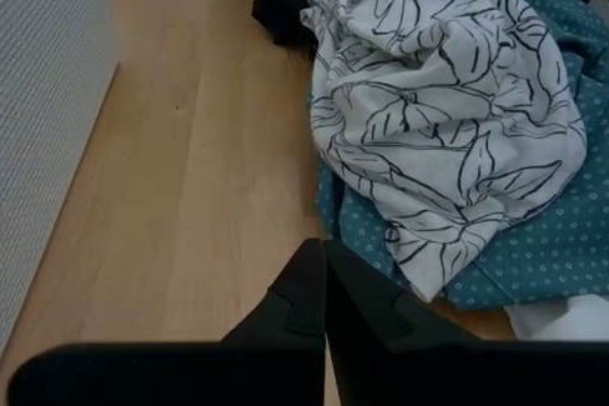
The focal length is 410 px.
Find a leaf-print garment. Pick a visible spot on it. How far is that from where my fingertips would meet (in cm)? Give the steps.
Where the fingertips would meet: pixel (326, 258), depth ≈ 11.0 cm
Leaf-print garment: pixel (448, 129), depth ≈ 22.4 cm
Ahead = object depth - fingertip depth = 22.4 - 11.0 = 11.4 cm
Right of the fingertips ≈ 7.9 cm
Down from the fingertips ≈ -5.2 cm
Distance = sqrt(ahead^2 + right^2 + down^2) = sqrt(11.4^2 + 7.9^2 + (-5.2)^2) = 14.8 cm
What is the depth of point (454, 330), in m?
0.062
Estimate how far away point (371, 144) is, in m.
0.238
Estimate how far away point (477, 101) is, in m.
0.218
